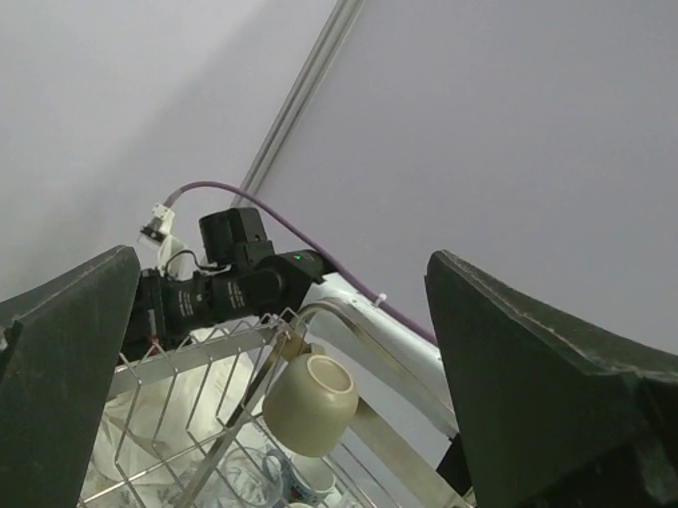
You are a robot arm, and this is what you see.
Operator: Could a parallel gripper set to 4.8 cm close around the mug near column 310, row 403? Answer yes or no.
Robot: no
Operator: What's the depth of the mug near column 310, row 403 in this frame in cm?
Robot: 37.4 cm
